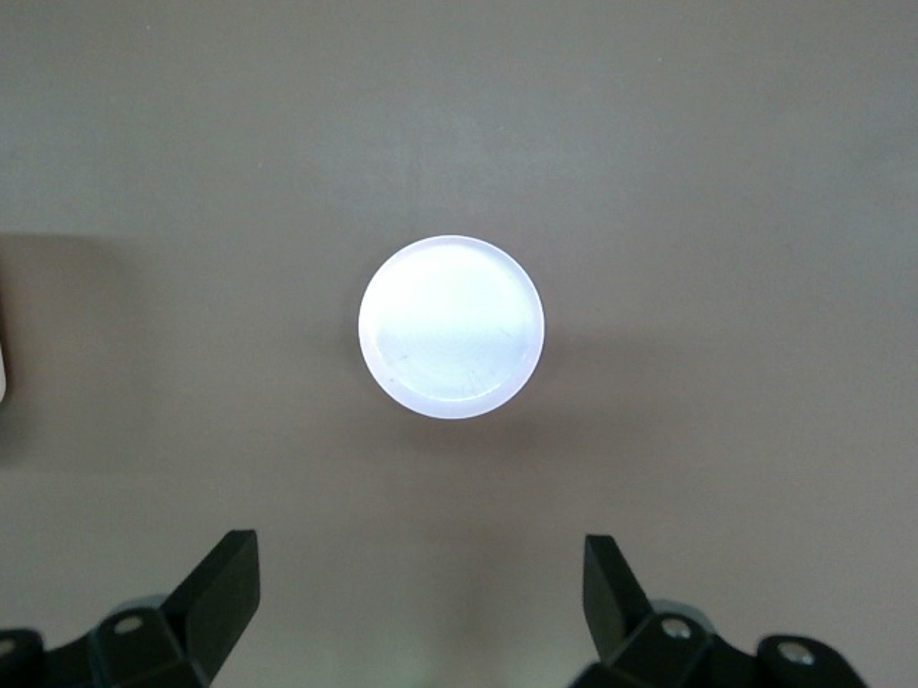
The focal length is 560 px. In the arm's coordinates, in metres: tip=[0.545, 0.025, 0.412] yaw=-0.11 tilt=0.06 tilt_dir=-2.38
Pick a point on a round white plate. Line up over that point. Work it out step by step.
Round white plate: at (451, 326)
Going straight down, the gripper lands at: (462, 341)
Gap right in the picture ~ -0.011 m
Gap up in the picture ~ 0.016 m
Picture right, in the arm's axes = (cos(yaw), sin(yaw)) = (cos(-0.11), sin(-0.11)) = (0.994, -0.110)
Picture up, in the arm's axes = (-sin(yaw), cos(yaw)) = (0.110, 0.994)
Move = gap right * picture right + gap up * picture up = -0.011 * (0.994, -0.110) + 0.016 * (0.110, 0.994) = (-0.009, 0.017) m
Goal = tip + move = (0.545, 0.025) + (-0.009, 0.017) = (0.536, 0.042) m
Length of the move = sqrt((-0.009)**2 + 0.017**2) = 0.019 m
Lined up already (within 0.02 m)? 0.019 < 0.02, so yes
